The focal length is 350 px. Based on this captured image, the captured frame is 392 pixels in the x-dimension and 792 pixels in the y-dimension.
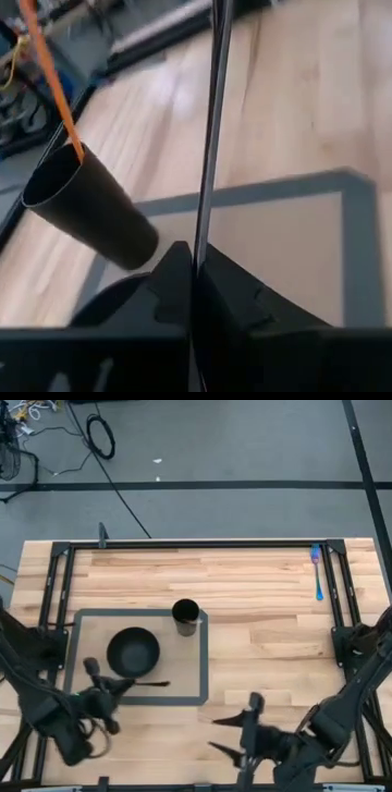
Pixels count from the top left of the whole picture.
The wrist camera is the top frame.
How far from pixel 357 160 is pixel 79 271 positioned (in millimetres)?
321

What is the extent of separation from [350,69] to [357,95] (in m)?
0.05

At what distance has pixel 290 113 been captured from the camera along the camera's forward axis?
40.9 cm

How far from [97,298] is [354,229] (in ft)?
0.68

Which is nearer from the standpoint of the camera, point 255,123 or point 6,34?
point 255,123

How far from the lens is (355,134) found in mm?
344

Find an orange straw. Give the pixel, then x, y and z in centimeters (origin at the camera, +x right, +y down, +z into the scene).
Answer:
(58, 91), at (-10.3, -7.9, 25.6)

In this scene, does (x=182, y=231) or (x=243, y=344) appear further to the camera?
(x=182, y=231)

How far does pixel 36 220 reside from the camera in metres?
0.55

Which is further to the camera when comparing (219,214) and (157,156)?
(157,156)

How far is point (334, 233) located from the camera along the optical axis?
0.29 metres

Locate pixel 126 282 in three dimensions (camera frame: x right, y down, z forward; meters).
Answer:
(-0.054, 0.067, 0.266)

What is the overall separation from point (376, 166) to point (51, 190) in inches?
11.72

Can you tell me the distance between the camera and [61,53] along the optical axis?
2857 mm

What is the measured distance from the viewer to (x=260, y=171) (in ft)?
1.23

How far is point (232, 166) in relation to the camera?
400 mm

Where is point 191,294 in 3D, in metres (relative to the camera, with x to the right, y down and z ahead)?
(-0.001, 0.021, 0.075)

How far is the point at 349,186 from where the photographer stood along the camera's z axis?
312 millimetres
